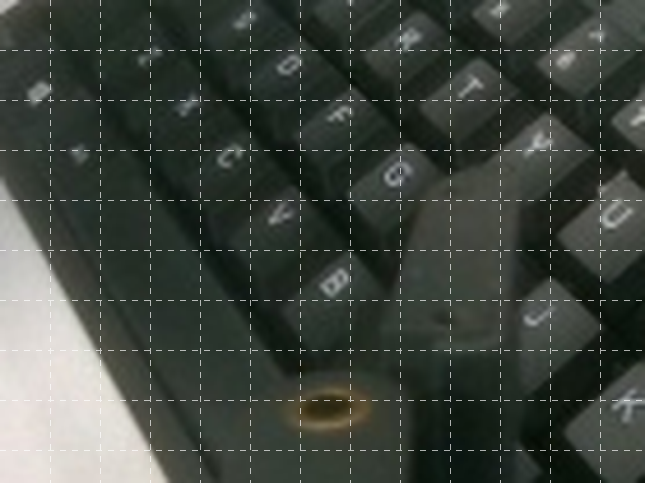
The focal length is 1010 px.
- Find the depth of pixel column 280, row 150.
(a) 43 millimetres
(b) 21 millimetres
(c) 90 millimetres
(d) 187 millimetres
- d
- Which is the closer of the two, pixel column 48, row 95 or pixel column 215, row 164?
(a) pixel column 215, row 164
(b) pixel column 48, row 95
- a
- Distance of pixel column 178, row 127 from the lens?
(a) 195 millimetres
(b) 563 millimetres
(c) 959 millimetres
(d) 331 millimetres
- a
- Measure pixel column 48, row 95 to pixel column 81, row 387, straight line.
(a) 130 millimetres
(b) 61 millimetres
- b
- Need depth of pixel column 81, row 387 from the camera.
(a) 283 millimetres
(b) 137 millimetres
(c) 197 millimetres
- c
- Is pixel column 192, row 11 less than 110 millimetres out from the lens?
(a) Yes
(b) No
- b
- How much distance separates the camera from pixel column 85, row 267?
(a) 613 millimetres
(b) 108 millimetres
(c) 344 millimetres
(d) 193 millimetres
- d
